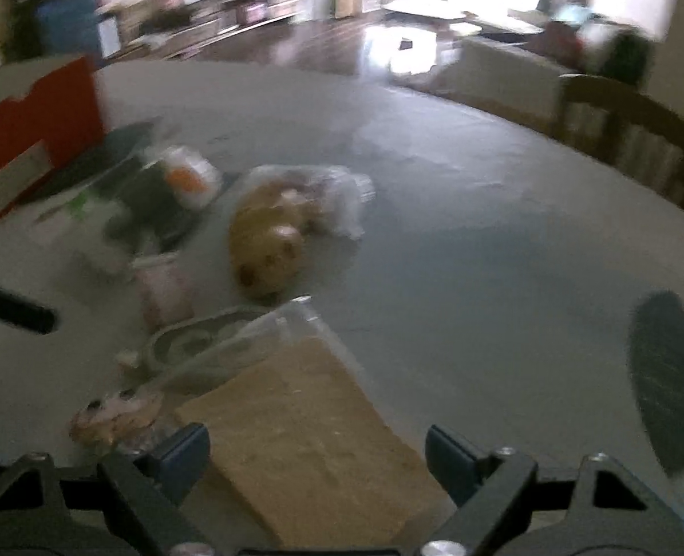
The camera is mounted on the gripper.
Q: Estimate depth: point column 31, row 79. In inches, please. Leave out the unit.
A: 16.0
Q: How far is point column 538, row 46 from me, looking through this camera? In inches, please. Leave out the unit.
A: 59.3
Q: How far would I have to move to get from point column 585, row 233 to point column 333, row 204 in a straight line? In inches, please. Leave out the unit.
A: 9.1
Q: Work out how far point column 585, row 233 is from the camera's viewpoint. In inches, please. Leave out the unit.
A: 13.6
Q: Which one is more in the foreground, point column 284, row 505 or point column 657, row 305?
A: point column 284, row 505
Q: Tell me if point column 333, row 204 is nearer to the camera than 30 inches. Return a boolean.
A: true
